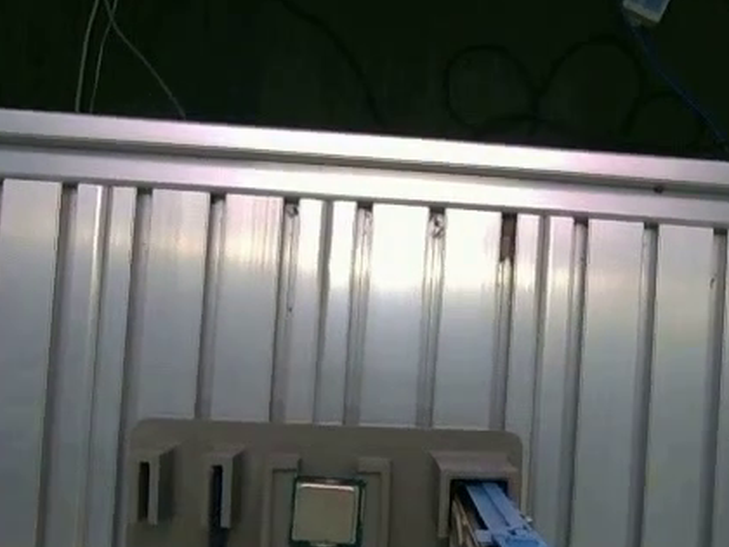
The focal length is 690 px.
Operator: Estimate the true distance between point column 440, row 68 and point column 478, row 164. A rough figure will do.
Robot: 904 mm
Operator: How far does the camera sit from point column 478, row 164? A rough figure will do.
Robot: 382 mm
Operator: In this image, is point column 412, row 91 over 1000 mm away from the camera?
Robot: Yes
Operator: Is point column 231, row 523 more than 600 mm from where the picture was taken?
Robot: No
